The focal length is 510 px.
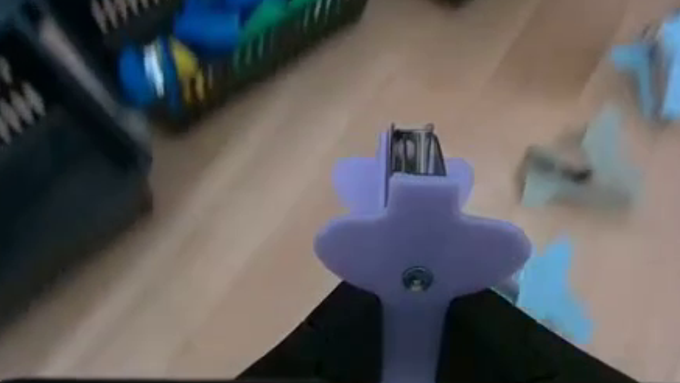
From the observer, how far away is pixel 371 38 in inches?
11.50

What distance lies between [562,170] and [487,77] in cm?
6.9

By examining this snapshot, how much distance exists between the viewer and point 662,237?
0.785 feet

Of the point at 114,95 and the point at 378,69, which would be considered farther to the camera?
the point at 378,69

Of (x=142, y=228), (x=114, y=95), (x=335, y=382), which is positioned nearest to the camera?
(x=335, y=382)

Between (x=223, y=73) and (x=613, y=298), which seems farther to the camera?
(x=223, y=73)

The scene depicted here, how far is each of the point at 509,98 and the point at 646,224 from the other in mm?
94

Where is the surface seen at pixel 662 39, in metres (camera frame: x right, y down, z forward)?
(0.156, -0.074, 0.238)

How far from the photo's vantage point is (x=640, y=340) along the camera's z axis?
0.220 meters

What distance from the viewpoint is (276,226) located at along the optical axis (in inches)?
9.70

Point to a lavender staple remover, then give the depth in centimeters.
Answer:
[416,259], 8.2 centimeters

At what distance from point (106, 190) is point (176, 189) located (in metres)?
0.034

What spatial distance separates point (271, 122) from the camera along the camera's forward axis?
271 mm

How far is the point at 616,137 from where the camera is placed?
0.262 metres

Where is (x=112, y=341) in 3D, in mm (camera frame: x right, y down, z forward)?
(-101, 67, 226)

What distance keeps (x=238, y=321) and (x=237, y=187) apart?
0.067m

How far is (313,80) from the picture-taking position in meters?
0.281

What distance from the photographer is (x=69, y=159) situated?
0.856 ft
